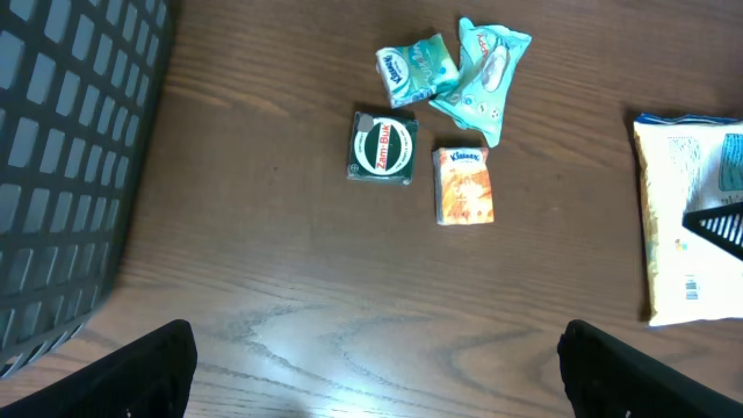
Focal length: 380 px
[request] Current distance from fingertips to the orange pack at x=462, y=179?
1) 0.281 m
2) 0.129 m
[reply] 1) 0.281 m
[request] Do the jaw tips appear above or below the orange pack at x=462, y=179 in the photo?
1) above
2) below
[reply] 2) below
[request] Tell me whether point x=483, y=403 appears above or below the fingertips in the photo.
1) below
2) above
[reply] 1) below
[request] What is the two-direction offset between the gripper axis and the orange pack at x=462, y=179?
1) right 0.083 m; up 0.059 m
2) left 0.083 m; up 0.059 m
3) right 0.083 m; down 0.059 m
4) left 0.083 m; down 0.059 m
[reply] 3) right 0.083 m; down 0.059 m
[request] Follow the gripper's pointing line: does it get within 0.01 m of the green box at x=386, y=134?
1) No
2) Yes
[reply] 1) No
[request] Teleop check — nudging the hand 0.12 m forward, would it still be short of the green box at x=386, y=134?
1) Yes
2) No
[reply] 1) Yes
